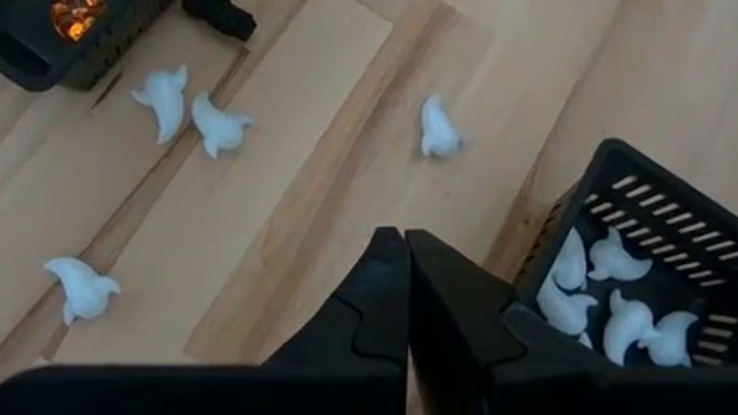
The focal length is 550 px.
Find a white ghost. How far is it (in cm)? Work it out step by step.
Location: (158, 94)
Opposite edges: (154, 73), (182, 124)
Size in the image = √((182 − 154)² + (124 − 73)²) = 58 px
Physical size ≈ 2.5 cm
Depth = focal length × physical size / size in the image = 550 × 2.5 / 58 = 23.7 cm
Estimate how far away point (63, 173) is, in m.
0.231
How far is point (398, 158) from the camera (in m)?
0.254
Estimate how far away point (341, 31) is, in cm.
26.4
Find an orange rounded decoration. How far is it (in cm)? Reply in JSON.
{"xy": [80, 7], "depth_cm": 23.8}
